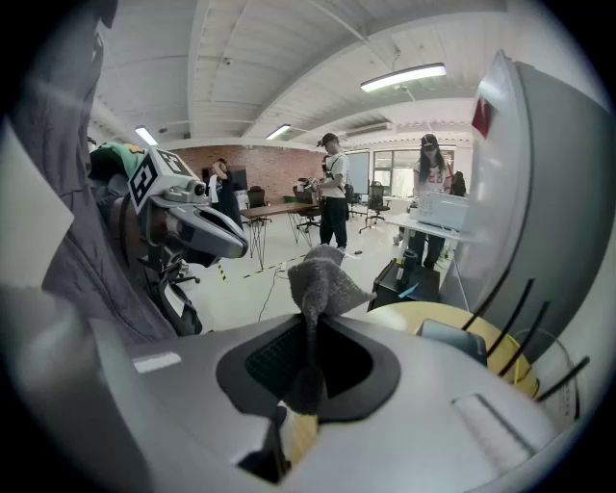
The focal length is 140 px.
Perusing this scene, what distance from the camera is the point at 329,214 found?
2.008 meters

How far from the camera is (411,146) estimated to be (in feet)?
11.466

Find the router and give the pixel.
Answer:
(448, 337)

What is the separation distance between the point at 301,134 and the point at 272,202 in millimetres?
2588

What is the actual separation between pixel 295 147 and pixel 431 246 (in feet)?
17.444

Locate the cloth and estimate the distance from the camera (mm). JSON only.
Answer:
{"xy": [322, 279], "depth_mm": 104}

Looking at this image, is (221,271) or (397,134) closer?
(221,271)

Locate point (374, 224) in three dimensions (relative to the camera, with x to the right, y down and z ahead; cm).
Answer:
(177.7, -50.2, 374.5)

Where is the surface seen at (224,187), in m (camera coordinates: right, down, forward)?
(-1.575, -1.035, 2.359)

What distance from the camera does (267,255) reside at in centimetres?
236.8

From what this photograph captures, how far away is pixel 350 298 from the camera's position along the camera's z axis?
0.111m

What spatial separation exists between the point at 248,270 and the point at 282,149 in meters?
4.677

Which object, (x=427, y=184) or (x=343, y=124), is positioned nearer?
(x=427, y=184)

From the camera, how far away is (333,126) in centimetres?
372.7

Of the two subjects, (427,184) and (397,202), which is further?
(397,202)

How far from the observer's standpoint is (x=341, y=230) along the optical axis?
2064mm

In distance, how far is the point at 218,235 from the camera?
148 millimetres

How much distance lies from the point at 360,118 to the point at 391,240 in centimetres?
341.8

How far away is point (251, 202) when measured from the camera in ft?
14.442
